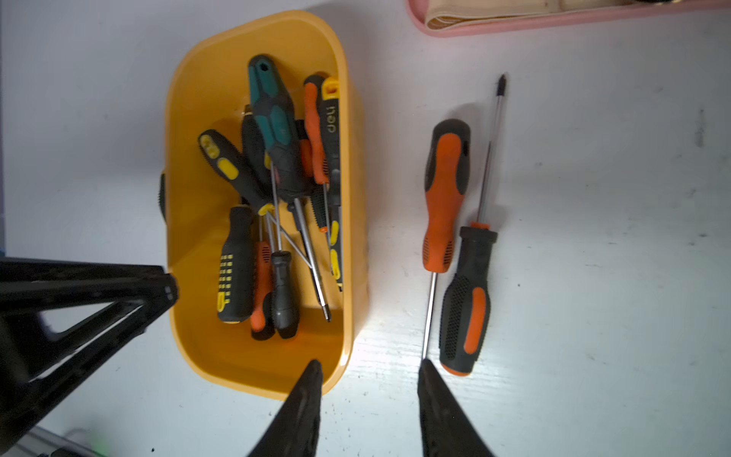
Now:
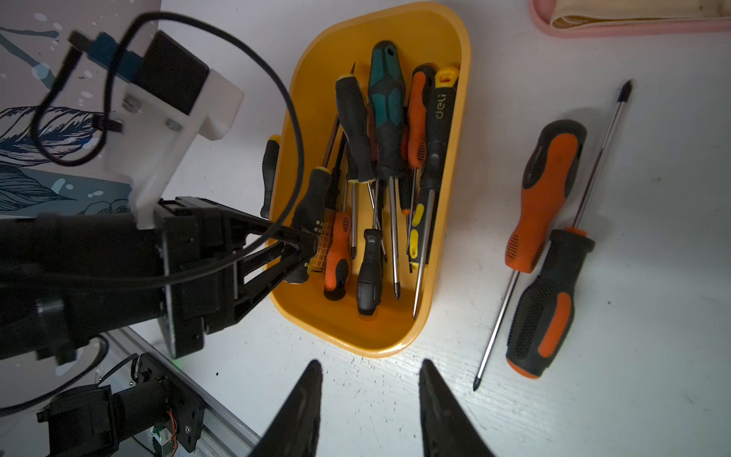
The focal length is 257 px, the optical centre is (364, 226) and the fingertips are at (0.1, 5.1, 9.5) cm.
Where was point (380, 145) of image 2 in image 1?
[277, 167]
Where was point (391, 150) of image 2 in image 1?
[287, 171]
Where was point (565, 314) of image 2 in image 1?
[482, 308]
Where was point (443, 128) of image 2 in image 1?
[337, 142]
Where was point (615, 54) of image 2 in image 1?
[486, 50]
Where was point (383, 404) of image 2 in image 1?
[337, 433]
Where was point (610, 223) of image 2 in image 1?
[508, 210]
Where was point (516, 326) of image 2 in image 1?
[443, 328]
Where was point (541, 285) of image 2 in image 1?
[458, 283]
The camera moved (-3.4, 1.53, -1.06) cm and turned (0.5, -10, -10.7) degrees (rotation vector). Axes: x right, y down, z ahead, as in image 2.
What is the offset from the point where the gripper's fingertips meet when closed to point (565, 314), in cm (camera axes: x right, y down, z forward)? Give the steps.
In image 1: (482, 308)
Lens distortion: small
With the camera's turn undone = (482, 308) rotated by (-0.5, 10, 10.7) degrees = (522, 346)
Shift in x = 522 - 565 = -43 px
Pixels from centre = 522 - 364 = 158 px
Depth = (focal length · move right - pixels from centre · move ahead) / shift = (257 · (-3.4) - 158 · (-1.06)) / (-43) = (-873.8 - (-167.48)) / (-43) = -706.32 / (-43) = 16.4 cm
Right of the camera ≈ 12.9 cm
Down from the camera ≈ 5.3 cm
Offset = (right, down, depth) - fingertips = (12.9, 5.3, 16.4) - (0.1, 5.1, 9.5) = (12.8, 0.2, 6.9) cm
Between the fingers? no
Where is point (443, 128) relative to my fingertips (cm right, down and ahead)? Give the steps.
In image 1: (337, 142)
Lens distortion: small
With the camera's turn undone = (337, 142) rotated by (-0.5, 10, 10.7) degrees = (398, 145)
Shift in x = 398 - 443 = -45 px
Pixels from centre = 398 - 364 = 34 px
Depth = (focal length · move right - pixels from centre · move ahead) / shift = (257 · (-3.4) - 34 · (-1.06)) / (-45) = (-873.8 - (-36.04)) / (-45) = -837.76 / (-45) = 18.6 cm
Right of the camera ≈ 5.7 cm
Down from the camera ≈ -6.7 cm
Offset = (right, down, depth) - fingertips = (5.7, -6.7, 18.6) - (0.1, 5.1, 9.5) = (5.6, -11.8, 9.1) cm
Between the fingers? no
